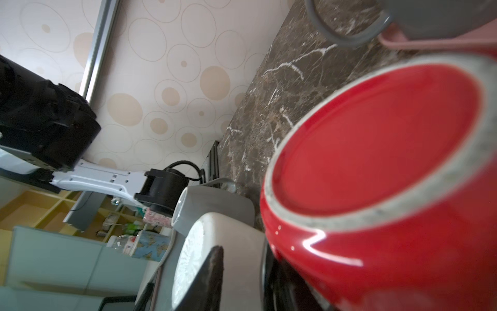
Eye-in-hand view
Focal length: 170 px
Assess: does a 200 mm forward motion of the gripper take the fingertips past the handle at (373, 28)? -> Yes.
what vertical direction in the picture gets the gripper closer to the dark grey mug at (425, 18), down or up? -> up
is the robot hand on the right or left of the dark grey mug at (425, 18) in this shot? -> left
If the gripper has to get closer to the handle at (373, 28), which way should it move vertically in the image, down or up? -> up
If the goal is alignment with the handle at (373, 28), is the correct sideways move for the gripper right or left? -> right
